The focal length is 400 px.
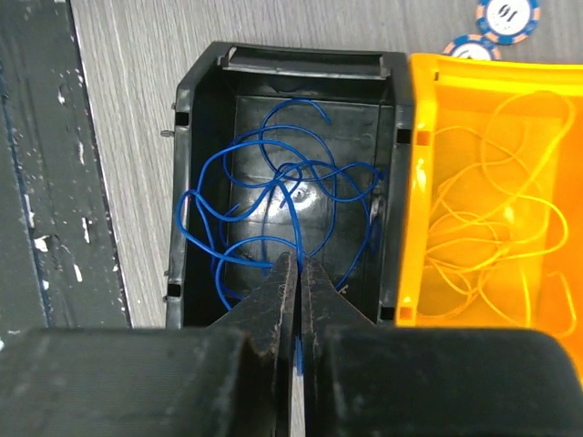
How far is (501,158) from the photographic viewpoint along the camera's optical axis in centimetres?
25.8

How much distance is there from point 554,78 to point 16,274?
1.258ft

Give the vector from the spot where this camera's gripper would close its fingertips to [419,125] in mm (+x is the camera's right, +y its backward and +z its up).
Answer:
(60, -41, 63)

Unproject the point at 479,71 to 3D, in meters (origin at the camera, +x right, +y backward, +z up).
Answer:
(0.107, -0.219, 0.084)

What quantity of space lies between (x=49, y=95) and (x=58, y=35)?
43 mm

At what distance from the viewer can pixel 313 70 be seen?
0.755 ft

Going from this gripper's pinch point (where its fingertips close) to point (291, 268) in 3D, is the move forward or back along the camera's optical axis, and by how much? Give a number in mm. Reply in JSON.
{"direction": "back", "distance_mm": 22}

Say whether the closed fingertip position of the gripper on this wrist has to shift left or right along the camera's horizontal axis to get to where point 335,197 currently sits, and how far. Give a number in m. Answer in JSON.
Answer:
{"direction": "right", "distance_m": 0.028}

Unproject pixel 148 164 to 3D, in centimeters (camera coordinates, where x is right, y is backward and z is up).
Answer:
(-10.2, -28.7, 3.9)

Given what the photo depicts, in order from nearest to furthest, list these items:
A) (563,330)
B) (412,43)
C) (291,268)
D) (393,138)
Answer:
(291,268) → (393,138) → (563,330) → (412,43)

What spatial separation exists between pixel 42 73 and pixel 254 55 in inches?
6.53

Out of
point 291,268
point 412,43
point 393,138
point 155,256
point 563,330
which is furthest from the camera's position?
point 155,256

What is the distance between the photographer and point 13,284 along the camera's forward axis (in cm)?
30.1

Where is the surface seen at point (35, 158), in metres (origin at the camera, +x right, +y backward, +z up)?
(-0.187, -0.293, 0.044)

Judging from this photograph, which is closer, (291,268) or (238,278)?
(291,268)

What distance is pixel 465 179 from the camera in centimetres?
26.2

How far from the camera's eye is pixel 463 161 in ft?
0.856

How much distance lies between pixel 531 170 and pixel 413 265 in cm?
12.8

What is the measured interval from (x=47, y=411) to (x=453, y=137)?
27.1 centimetres

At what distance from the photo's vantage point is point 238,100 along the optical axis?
26.8 centimetres

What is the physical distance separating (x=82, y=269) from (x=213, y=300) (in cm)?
12.0

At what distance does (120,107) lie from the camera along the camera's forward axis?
0.285 meters

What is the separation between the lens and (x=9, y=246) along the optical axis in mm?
299

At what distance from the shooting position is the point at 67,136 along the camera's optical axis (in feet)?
0.951

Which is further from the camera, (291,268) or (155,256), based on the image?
(155,256)

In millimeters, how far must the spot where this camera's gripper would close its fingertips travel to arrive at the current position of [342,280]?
131

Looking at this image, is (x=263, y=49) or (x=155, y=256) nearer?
(x=263, y=49)
